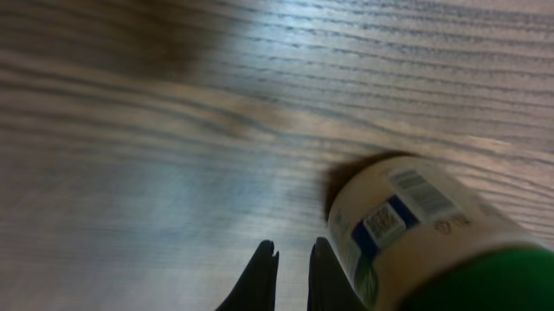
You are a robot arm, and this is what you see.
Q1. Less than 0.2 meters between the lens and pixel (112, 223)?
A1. yes

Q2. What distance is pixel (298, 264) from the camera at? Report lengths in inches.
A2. Around 6.4 inches.

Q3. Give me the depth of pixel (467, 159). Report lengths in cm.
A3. It's about 14.7 centimeters away.

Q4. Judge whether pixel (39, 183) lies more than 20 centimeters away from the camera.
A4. no

